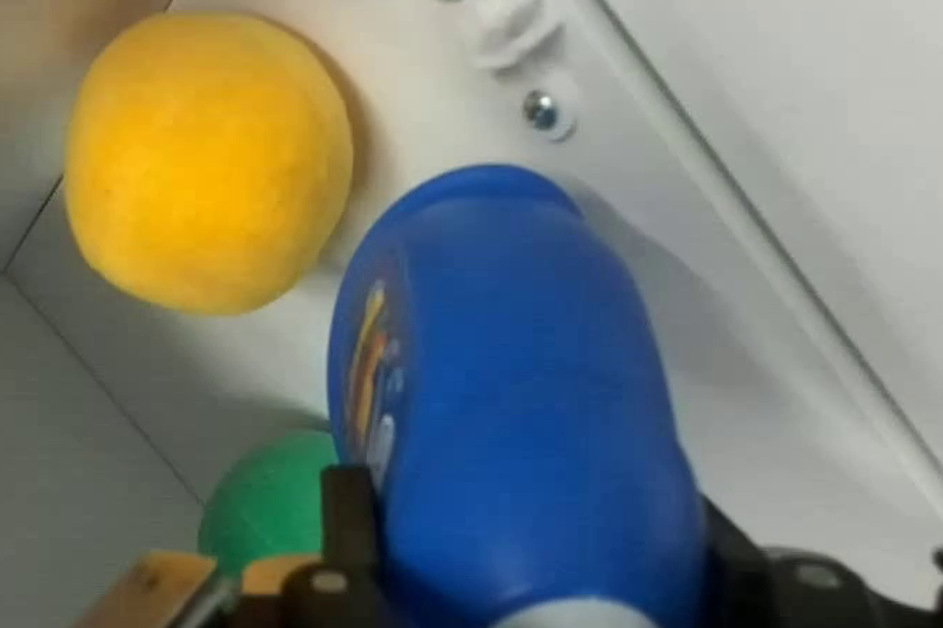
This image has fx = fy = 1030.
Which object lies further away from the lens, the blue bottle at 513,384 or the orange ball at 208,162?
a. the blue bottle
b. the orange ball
b
